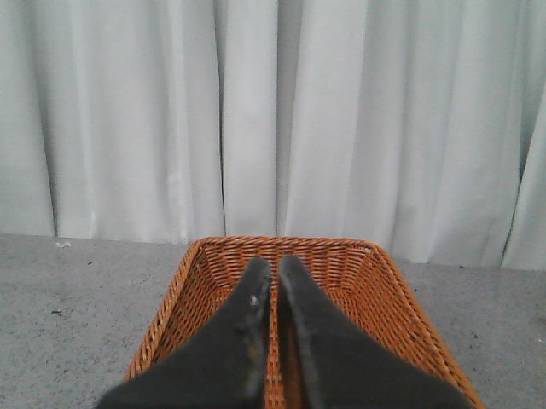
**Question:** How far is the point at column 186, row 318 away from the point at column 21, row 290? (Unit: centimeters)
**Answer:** Roughly 26 cm.

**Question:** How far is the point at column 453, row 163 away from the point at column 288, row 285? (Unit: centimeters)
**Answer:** Roughly 57 cm.

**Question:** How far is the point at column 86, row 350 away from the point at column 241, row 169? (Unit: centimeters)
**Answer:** Roughly 31 cm.

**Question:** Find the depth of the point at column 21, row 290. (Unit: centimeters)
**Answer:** Roughly 53 cm.

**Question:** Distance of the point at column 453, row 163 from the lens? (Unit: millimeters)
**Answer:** Roughly 602 mm.

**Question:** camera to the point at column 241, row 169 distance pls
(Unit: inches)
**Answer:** Roughly 25 in.

